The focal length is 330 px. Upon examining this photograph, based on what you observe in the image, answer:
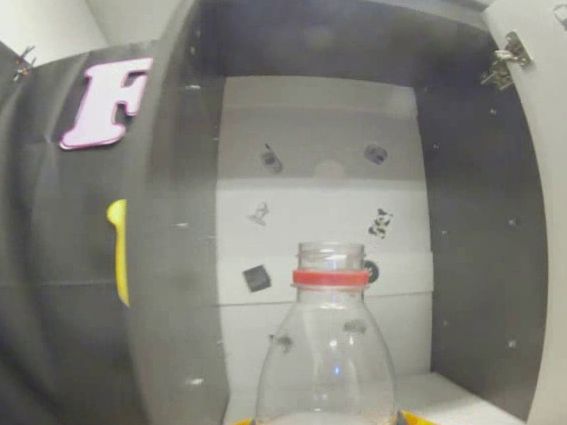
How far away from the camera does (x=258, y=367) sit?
0.442 metres

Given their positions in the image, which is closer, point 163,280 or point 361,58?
point 163,280

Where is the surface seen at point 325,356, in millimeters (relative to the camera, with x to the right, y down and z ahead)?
(14, 57, 101)

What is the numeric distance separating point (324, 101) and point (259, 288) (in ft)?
1.272

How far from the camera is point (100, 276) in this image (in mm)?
571

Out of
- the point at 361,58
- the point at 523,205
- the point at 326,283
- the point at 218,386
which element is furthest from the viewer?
the point at 361,58

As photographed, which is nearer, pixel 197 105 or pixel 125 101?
pixel 197 105

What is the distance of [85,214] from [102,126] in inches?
10.78

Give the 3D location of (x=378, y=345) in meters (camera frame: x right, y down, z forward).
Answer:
(0.036, 0.058, 0.109)

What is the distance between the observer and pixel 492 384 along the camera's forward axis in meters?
0.291

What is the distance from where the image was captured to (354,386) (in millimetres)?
96

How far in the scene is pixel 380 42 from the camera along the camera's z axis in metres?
0.402

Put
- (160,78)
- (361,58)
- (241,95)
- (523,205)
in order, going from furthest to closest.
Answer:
1. (241,95)
2. (361,58)
3. (523,205)
4. (160,78)

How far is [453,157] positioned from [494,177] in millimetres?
107

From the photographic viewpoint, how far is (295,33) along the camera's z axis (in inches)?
15.53

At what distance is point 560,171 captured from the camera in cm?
22.7

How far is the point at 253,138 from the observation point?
1.736 feet

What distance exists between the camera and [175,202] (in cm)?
27.9

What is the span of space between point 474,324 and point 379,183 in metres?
0.302

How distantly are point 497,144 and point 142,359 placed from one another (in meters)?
0.446

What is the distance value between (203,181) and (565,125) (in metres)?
0.421

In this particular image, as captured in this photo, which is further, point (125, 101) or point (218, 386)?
point (125, 101)

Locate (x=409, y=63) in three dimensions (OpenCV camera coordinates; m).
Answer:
(0.198, -0.297, 0.460)
